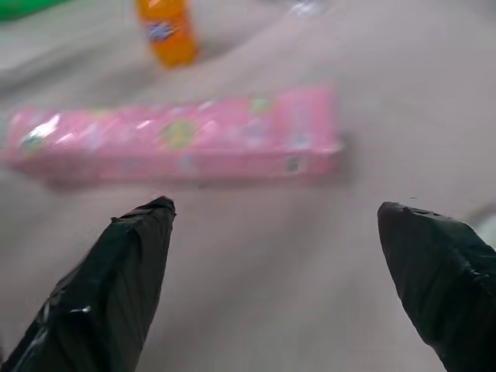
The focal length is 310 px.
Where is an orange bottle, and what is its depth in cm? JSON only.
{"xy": [164, 17], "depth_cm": 33.5}
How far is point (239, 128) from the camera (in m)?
0.23
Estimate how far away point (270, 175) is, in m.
0.26
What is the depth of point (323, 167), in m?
0.25
